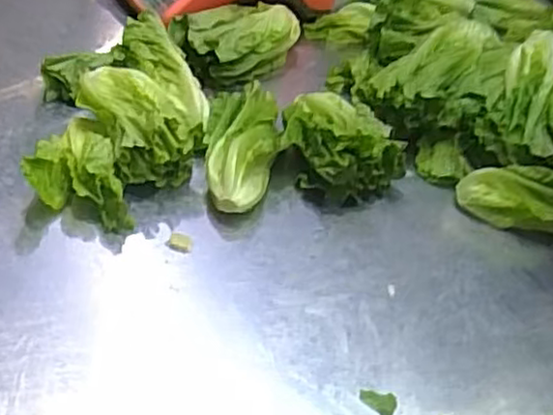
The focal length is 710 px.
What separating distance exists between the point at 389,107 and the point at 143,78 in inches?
11.38

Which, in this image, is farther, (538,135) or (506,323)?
(538,135)

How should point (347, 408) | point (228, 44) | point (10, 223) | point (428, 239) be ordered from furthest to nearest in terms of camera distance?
point (228, 44) > point (428, 239) > point (10, 223) > point (347, 408)

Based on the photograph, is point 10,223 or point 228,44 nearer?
point 10,223

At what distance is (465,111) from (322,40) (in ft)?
0.958

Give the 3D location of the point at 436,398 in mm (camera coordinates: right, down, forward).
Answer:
(128, 155, 613)

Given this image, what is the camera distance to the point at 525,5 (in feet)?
3.818

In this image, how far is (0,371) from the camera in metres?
0.536

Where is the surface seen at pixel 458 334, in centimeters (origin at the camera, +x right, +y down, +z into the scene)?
(16.1, 11.3, 67.5)

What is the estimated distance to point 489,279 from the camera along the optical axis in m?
0.740

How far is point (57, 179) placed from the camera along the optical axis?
2.239 ft

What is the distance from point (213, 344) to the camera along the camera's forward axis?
1.994 feet

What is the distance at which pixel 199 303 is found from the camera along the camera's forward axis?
0.639m

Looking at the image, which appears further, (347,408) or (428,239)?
(428,239)

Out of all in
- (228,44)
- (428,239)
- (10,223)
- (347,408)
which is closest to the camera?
(347,408)

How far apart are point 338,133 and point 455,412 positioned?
0.951 feet

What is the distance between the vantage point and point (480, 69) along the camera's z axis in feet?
2.908

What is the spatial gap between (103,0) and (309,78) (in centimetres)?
33.6

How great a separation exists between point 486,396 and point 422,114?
0.326m

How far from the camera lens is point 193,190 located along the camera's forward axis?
29.96 inches

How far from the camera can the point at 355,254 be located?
72.2 centimetres

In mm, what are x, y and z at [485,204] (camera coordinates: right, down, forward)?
(219, -4, 795)

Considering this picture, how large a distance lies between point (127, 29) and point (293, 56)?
268 mm
